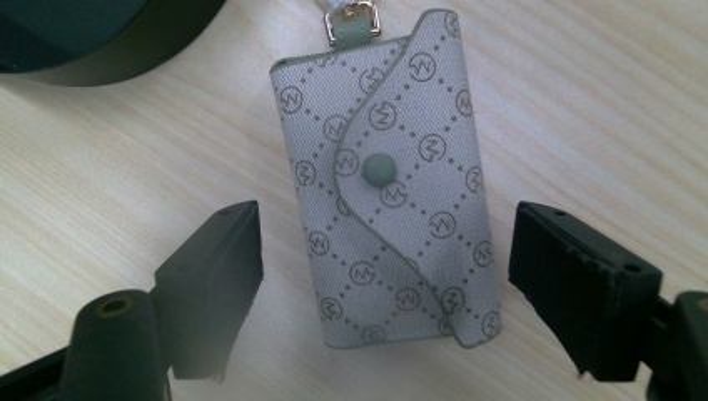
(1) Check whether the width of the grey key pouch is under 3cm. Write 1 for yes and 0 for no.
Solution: 0
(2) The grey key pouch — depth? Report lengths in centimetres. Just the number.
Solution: 11.0
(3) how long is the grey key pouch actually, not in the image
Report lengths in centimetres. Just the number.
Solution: 10.0
